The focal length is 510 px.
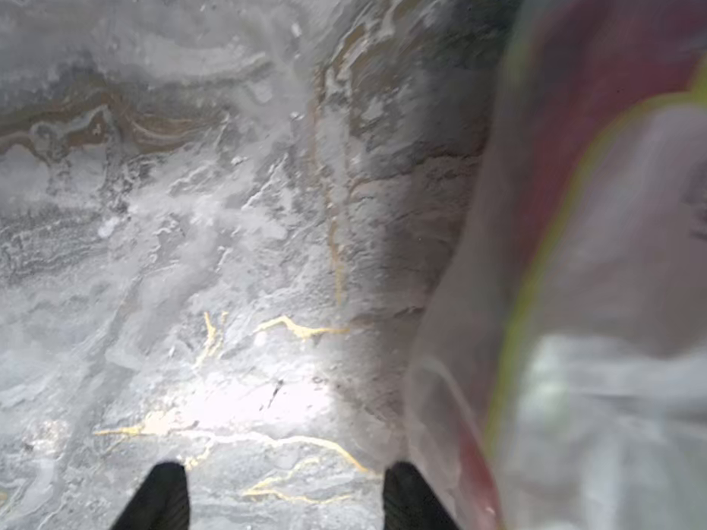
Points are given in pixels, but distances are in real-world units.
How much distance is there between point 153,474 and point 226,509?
0.373 ft

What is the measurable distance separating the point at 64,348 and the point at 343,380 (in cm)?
9.8

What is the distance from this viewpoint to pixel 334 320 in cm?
19.0

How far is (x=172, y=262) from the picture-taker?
162mm

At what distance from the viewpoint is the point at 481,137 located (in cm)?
19.6

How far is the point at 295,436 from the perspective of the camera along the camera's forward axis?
0.195 m

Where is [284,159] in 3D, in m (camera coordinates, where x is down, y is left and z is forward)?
(-0.034, 0.024, 0.169)

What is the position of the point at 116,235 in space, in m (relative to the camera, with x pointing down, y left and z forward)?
(-0.009, 0.076, 0.153)

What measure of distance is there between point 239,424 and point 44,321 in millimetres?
74

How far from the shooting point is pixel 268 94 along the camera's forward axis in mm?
162

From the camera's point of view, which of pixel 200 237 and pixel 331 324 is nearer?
pixel 200 237

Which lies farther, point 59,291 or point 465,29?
point 465,29

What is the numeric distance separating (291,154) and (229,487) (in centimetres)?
11.5

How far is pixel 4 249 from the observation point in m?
0.142

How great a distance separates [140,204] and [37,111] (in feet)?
0.127

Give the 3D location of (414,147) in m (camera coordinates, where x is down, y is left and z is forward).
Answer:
(-0.041, -0.021, 0.187)

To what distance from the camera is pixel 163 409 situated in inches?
6.80

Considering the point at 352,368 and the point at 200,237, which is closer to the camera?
the point at 200,237

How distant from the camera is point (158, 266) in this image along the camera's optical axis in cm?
16.1

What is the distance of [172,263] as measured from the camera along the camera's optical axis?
0.533 ft

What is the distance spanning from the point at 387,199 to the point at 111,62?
0.336 ft
